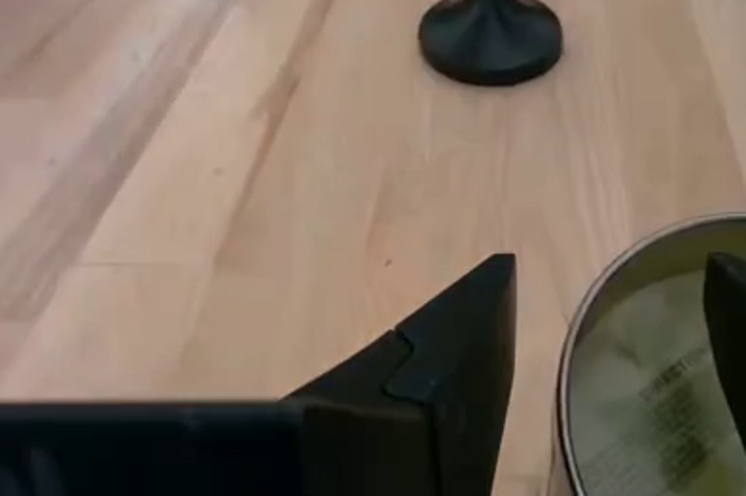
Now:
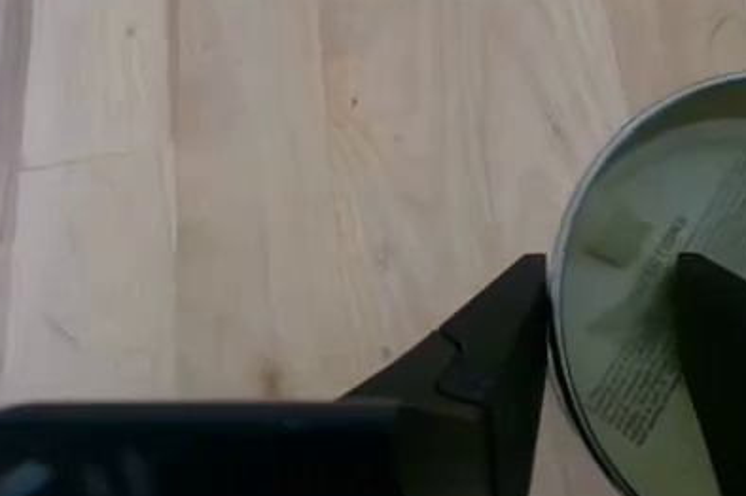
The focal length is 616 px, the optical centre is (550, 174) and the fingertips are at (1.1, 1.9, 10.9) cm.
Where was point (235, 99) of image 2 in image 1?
[285, 240]
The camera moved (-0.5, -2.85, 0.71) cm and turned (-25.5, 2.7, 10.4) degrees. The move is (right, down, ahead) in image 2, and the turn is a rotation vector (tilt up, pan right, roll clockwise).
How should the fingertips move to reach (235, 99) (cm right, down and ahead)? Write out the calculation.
Same point in image 1: (285, 240)
Lens distortion: small
With the camera's turn undone = (285, 240) rotated by (25.5, -2.7, -10.4) degrees = (231, 12)
Parallax in y = 12 - 99 = -87 px
Pixels from centre = 12 - 174 = -162 px
Depth = (focal length * move down - pixels from centre * move ahead) / parallax = (616 * (-2.85) - (-162) * 0.71) / (-87) = (-1755.6 - (-115.02)) / (-87) = -1640.58 / (-87) = 18.9 cm
Right of the camera = (x - centre x) * depth / focal length = (235 - 550) * 18.9 / 616 = -9.7 cm
Down from the camera = (y - centre y) * depth / focal length = (99 - 174) * 18.9 / 616 = -2.3 cm
From the fingertips = (right, down, depth) - fingertips = (-9.7, -2.3, 18.9) - (1.1, 1.9, 10.9) = (-10.8, -4.2, 8.0) cm
Between the fingers? no
